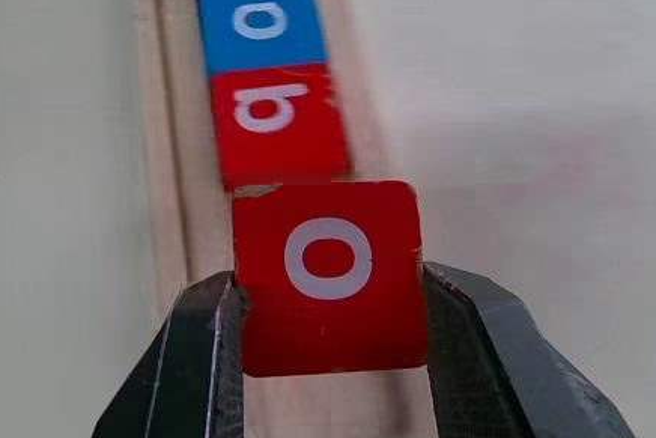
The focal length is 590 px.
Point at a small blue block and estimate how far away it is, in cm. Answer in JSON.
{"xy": [244, 9], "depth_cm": 15.9}
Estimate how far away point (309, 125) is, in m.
0.146
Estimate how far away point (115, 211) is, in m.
0.146
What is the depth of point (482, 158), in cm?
15.9
